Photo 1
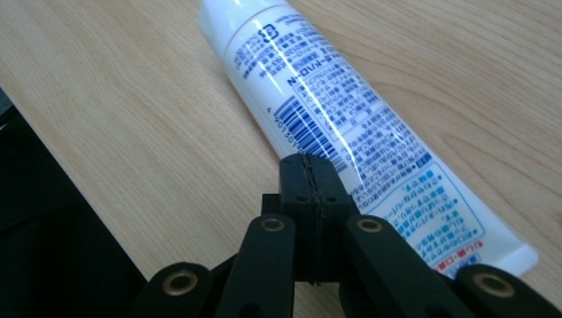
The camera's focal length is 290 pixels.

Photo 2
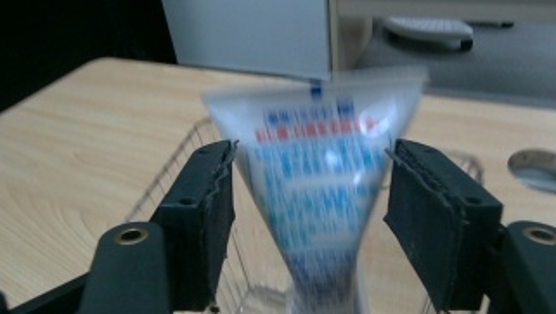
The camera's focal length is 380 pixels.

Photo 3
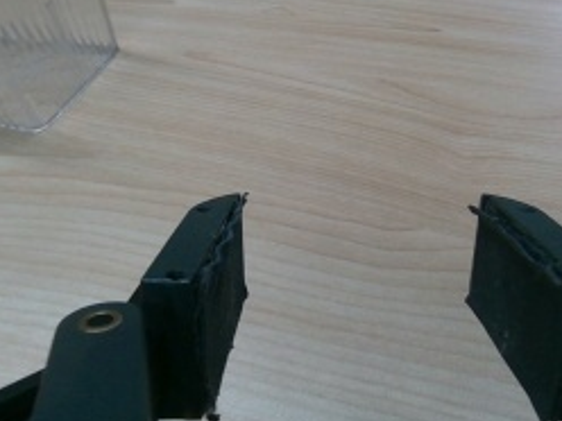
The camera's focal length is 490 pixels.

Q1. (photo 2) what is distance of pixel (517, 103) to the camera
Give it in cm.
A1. 126.6 centimeters

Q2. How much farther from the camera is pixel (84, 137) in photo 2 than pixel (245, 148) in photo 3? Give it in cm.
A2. 13.9 centimeters

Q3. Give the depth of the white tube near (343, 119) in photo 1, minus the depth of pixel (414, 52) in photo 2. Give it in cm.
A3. -152.7 centimeters

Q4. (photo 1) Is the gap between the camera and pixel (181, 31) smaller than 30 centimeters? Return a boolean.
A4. True

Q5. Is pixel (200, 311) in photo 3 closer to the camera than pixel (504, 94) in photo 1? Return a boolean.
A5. True

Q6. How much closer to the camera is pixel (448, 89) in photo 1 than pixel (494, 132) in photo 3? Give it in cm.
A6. 10.3 centimeters

